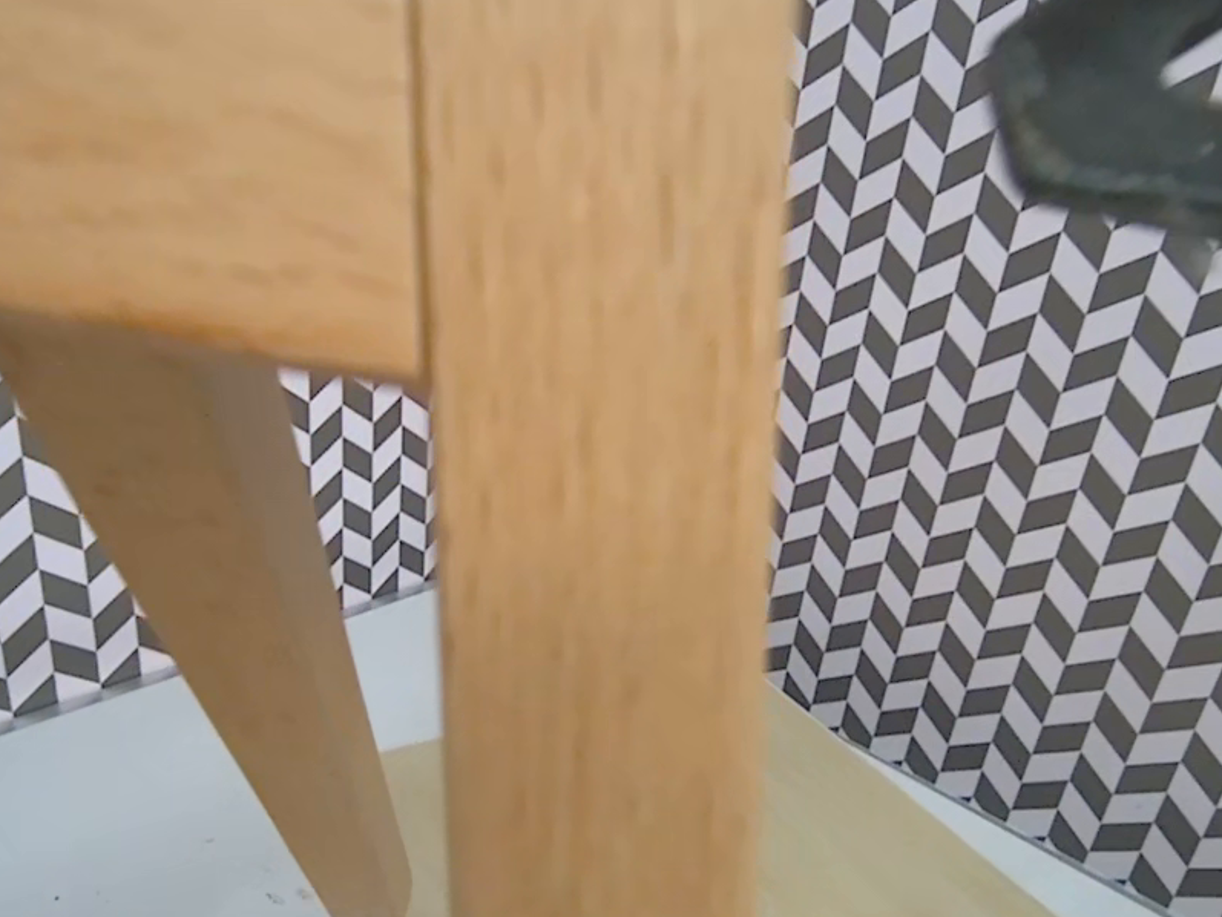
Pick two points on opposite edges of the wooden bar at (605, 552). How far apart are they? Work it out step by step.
True size ≈ 1.8 cm
Edges: (442, 552), (768, 552)
Apparent size = 768 - 442 = 326 px
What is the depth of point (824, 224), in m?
0.64
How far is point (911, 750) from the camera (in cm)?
71.5
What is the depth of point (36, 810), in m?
0.49
